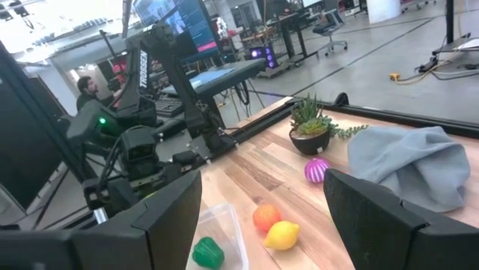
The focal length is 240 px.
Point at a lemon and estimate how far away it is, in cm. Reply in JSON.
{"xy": [281, 237], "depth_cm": 38.8}
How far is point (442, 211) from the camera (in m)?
0.364
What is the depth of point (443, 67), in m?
2.749
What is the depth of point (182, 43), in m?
1.234
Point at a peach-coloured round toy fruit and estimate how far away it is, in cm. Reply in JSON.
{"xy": [266, 214], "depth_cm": 44.3}
